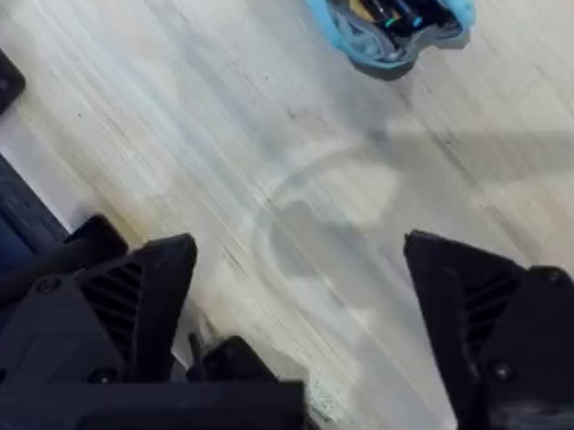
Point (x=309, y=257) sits 407 millimetres from the camera.
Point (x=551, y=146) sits 350 millimetres from the camera.
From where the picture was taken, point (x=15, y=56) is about 420 millimetres away.
